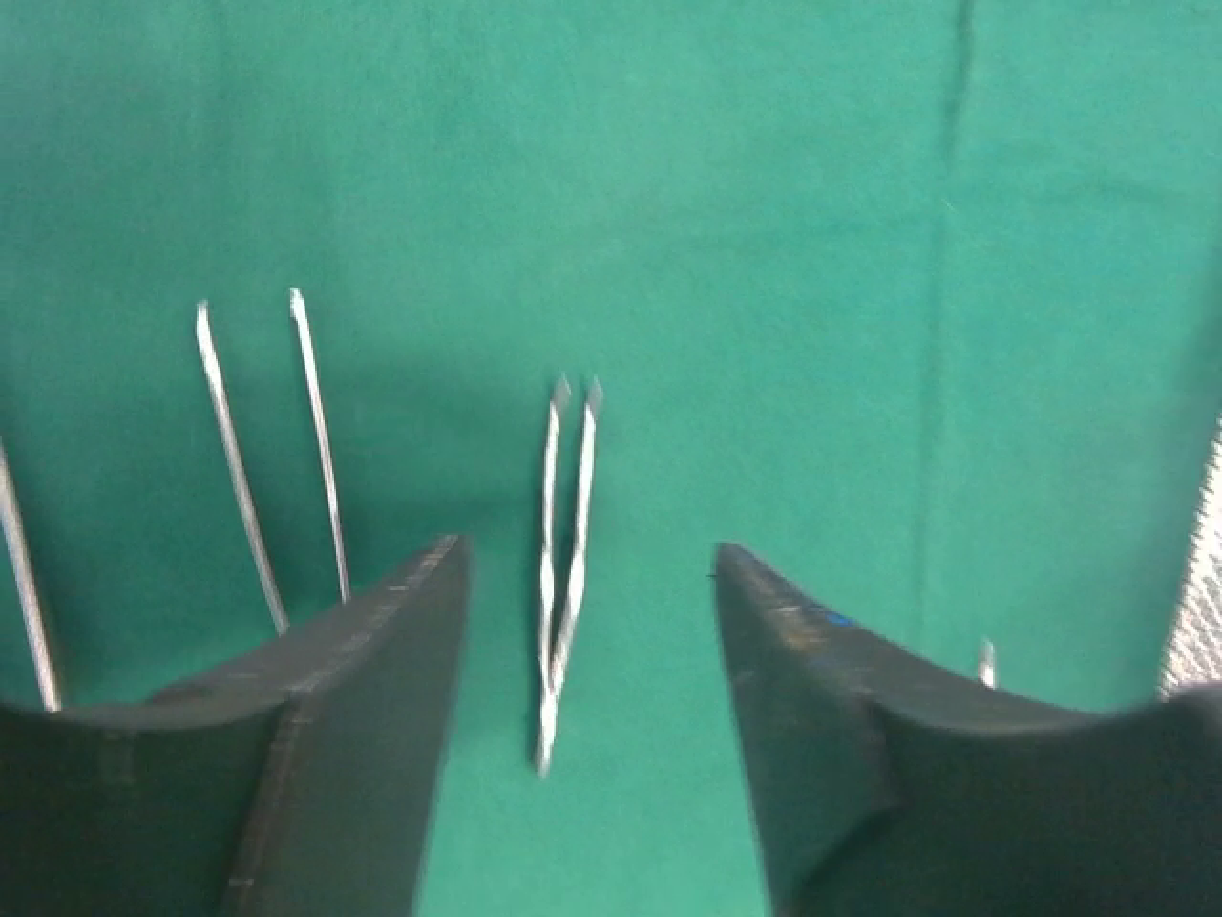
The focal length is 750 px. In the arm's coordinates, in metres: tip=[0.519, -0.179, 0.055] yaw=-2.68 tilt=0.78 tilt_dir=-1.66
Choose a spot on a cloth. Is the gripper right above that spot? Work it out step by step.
Cloth: pixel (764, 230)
Spot straight below the gripper: (535, 518)
Offset right in the image ≈ 0.059 m
Offset up in the image ≈ 0.065 m
Image right, in the arm's axes = (cos(yaw), sin(yaw)) = (cos(-2.68), sin(-2.68)) = (-0.895, -0.445)
Image up, in the arm's axes = (-sin(yaw), cos(yaw)) = (0.445, -0.895)
Move = offset right * image right + offset up * image up = 0.059 * (-0.895, -0.445) + 0.065 * (0.445, -0.895) = (-0.024, -0.084) m
Goal = tip + move = (0.519, -0.179) + (-0.024, -0.084) = (0.495, -0.263) m
Length of the move = sqrt((-0.024)^2 + (-0.084)^2) = 0.087 m
Lined up (within 0.02 m)? 0.087 >= 0.02, so no
